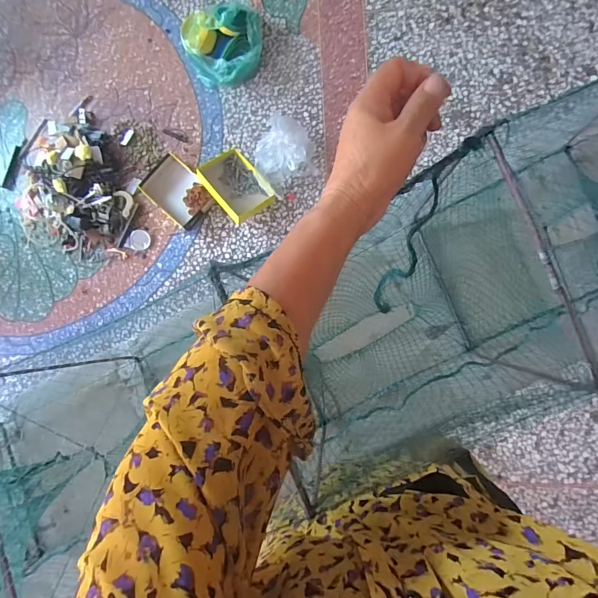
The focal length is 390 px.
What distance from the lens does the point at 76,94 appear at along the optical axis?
1419 millimetres

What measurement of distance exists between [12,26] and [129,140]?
2.261 feet

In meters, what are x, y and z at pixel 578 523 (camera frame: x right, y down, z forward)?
(0.772, 0.621, 1.082)

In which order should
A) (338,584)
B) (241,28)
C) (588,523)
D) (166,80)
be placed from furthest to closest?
(166,80) → (241,28) → (588,523) → (338,584)

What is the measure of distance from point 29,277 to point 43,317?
0.153 meters

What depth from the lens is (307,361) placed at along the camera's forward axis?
547mm

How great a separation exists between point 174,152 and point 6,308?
0.796 m

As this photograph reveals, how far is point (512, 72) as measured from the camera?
3.967ft

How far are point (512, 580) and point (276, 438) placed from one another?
14.5 cm

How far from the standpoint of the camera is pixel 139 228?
4.322 feet

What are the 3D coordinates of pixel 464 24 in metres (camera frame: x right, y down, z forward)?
(0.524, -0.871, 1.240)

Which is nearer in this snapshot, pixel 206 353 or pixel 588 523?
pixel 206 353

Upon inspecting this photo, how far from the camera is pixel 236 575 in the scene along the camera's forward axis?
0.632ft

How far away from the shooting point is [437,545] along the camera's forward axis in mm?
238

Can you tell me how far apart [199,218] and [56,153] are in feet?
1.774

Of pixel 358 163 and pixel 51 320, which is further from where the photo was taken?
pixel 51 320

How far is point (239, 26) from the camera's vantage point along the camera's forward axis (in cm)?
125.3

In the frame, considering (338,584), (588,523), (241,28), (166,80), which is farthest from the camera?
(166,80)

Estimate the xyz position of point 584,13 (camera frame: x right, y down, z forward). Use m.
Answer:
(0.873, -0.873, 1.193)

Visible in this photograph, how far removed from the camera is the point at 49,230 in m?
1.337

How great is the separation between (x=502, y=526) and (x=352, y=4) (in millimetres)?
1524

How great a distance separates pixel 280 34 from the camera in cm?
131.2
